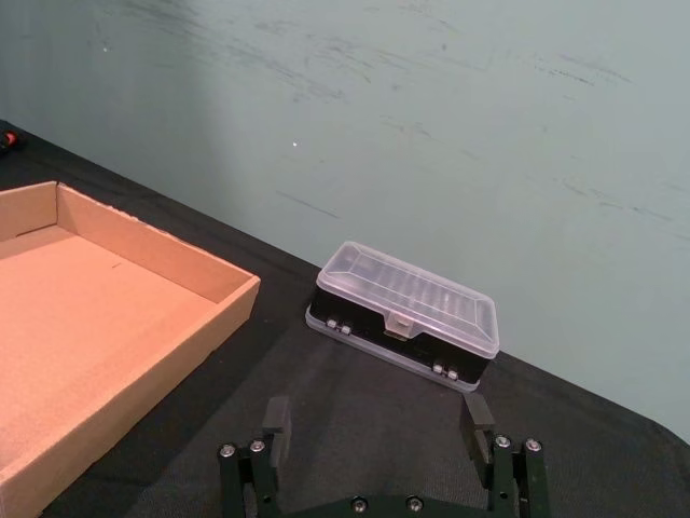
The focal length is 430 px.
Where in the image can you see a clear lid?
(403, 314)

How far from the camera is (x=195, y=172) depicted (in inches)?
30.69

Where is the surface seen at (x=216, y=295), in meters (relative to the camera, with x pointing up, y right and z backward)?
(-0.028, -0.103, -0.342)

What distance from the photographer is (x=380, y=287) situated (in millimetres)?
355

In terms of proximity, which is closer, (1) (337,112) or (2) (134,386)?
(2) (134,386)

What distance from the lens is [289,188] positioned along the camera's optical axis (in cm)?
72.6

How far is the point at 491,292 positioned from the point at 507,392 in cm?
32.7

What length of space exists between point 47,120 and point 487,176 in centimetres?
86.6

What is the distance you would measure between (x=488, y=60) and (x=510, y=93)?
51 mm

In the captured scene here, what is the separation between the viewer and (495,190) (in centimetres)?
61.4

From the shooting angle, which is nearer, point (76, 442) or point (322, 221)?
point (76, 442)

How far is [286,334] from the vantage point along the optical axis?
34.1 centimetres

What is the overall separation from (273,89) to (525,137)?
388mm

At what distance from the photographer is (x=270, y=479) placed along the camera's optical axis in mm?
125

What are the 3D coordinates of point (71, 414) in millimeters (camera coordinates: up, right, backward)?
(-82, -144, -223)

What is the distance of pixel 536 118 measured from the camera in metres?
0.564

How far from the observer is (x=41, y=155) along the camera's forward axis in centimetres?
47.2

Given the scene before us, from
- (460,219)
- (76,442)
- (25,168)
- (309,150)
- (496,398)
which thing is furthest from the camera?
(309,150)
